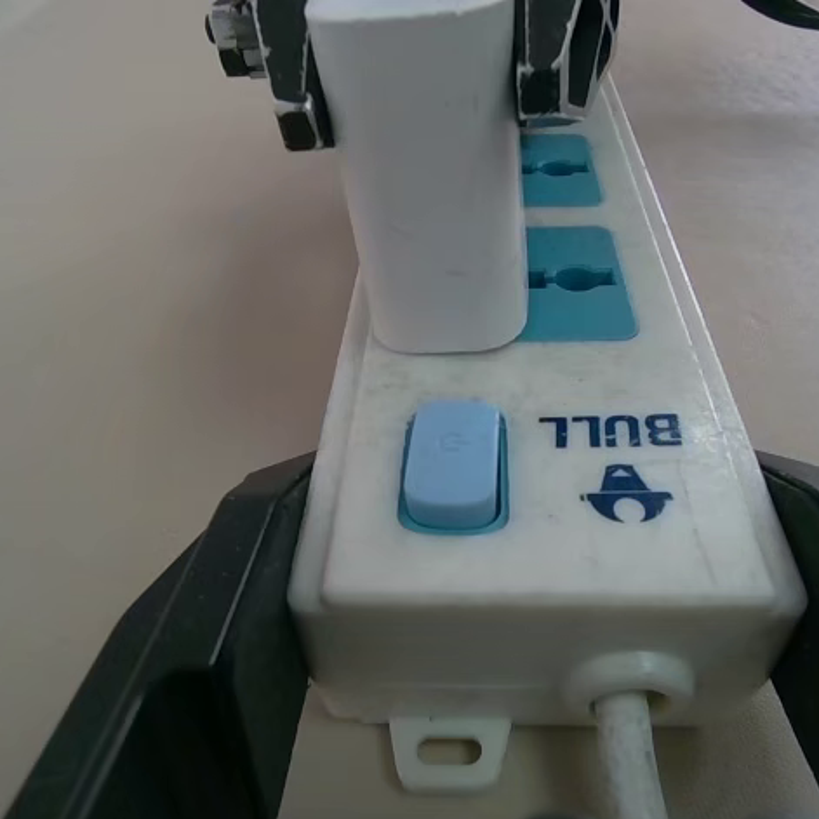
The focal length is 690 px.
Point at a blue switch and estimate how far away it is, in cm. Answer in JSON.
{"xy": [452, 456], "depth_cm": 8.6}
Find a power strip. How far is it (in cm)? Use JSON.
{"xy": [635, 572], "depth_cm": 7.6}
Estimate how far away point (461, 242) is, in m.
0.09
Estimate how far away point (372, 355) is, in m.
0.09
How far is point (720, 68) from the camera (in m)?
0.25
